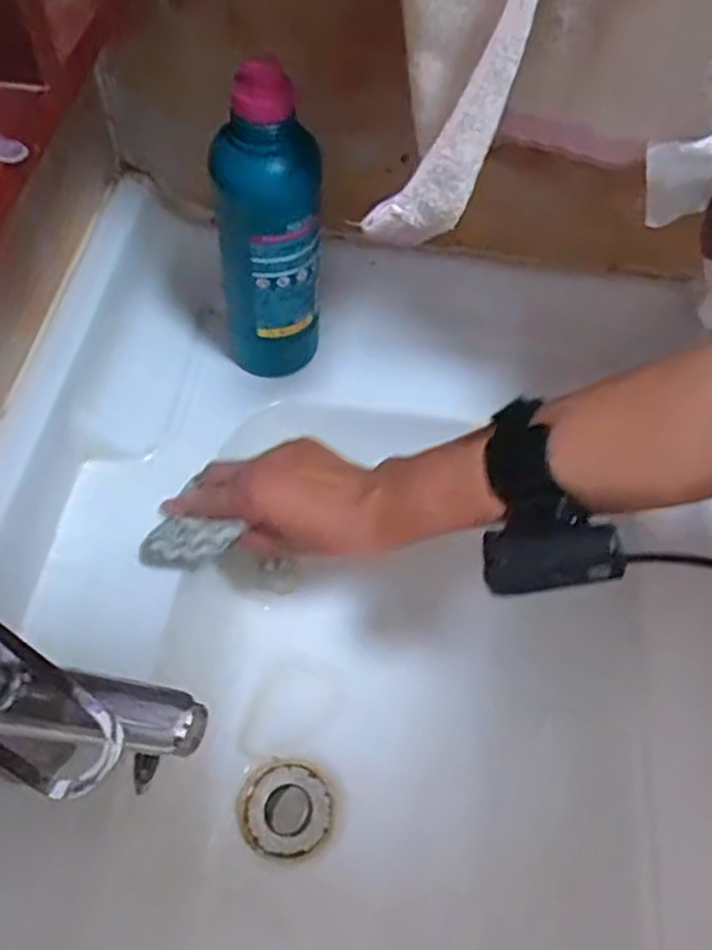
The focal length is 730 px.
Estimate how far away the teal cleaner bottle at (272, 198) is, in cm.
48.4
